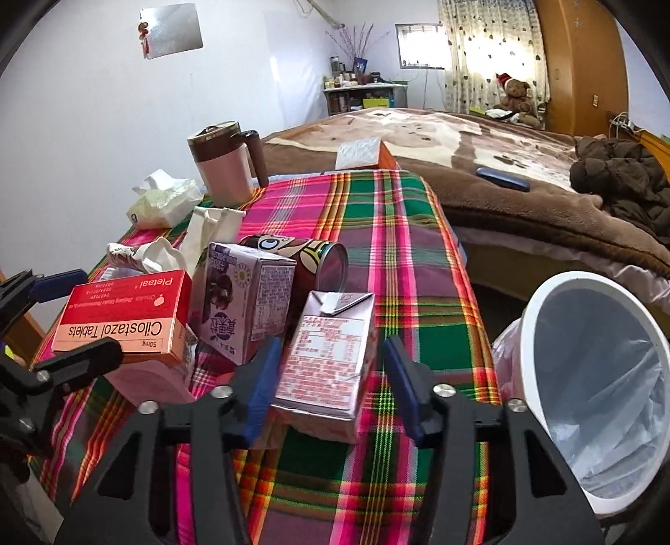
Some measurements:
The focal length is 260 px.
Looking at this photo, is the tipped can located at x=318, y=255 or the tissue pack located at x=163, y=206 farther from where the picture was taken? the tissue pack
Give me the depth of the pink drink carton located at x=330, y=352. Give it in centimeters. around 11.2 cm
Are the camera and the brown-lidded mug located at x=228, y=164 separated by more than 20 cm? yes
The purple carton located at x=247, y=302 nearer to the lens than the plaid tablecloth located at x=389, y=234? yes
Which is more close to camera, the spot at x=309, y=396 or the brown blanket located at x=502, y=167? the spot at x=309, y=396
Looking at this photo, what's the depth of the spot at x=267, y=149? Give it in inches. around 29.6 in
